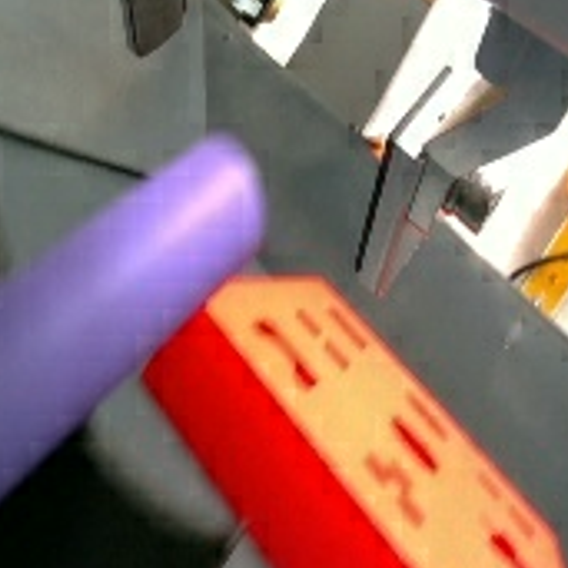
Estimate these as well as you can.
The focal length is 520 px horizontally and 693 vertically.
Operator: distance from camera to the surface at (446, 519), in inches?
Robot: Depth: 11.4 inches.
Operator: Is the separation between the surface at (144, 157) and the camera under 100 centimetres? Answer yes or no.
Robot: yes
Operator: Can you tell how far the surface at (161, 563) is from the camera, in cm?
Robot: Roughly 12.0 centimetres from the viewpoint.
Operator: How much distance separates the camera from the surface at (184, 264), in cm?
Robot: Roughly 13.3 centimetres from the viewpoint.
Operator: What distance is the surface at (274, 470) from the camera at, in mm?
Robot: 250 millimetres.
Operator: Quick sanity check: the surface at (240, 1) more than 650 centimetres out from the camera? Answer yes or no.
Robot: no
